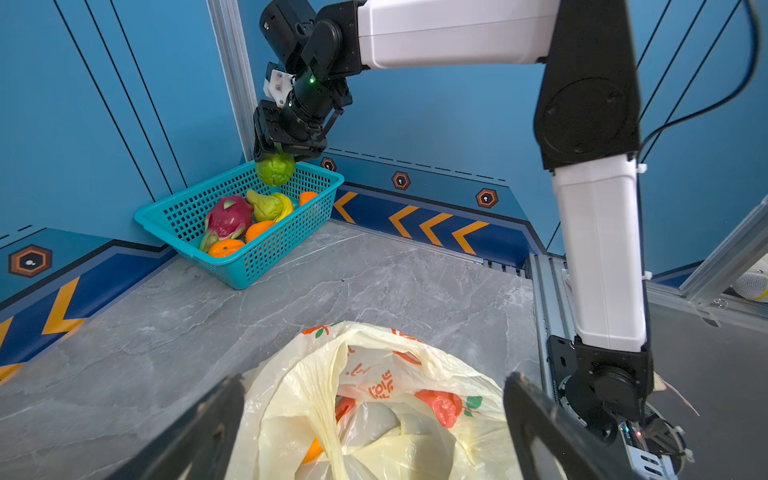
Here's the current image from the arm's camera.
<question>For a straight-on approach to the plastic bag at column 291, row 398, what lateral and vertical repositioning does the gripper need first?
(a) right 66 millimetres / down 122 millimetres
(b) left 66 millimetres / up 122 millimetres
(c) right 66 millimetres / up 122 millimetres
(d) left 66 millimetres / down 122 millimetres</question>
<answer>d</answer>
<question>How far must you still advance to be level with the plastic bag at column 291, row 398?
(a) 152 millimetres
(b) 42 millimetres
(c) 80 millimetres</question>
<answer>c</answer>
